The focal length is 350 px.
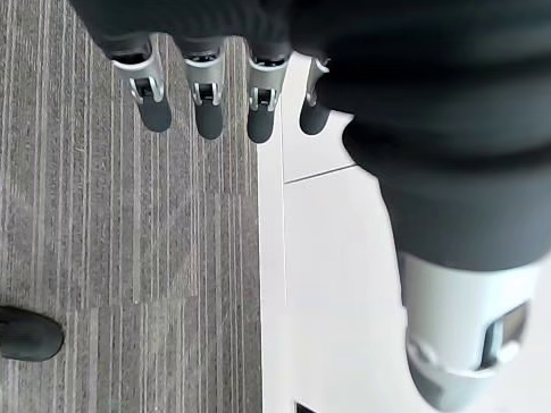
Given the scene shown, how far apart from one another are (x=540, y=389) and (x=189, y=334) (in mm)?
504

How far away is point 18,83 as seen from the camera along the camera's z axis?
1.686 feet

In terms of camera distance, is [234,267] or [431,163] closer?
[431,163]

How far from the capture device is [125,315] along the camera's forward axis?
22.50 inches

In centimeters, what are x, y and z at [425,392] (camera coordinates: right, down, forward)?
(3.3, 4.1, 7.8)

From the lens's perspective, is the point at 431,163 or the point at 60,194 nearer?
the point at 431,163

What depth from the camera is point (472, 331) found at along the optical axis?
62 mm

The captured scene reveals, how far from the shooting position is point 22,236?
1.644 feet

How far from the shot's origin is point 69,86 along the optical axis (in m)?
0.552

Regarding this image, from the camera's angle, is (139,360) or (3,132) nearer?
(3,132)

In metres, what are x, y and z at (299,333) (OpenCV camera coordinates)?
(0.041, 0.227, 0.633)

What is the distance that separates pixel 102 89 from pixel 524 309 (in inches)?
25.64

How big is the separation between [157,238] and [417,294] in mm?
596

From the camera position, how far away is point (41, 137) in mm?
525

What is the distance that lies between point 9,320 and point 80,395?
0.528 ft

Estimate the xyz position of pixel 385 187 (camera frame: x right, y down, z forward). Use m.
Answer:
(0.019, -0.003, 0.061)

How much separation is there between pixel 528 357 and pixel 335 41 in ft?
1.363

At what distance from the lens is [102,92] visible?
58.0 cm

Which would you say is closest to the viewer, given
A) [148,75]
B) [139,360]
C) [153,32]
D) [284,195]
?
[153,32]

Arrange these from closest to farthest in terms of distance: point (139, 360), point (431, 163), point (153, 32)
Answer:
point (431, 163) < point (153, 32) < point (139, 360)

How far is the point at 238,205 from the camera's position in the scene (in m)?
0.711

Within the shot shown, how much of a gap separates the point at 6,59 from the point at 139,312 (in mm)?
436

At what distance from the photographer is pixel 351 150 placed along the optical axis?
6.6 centimetres
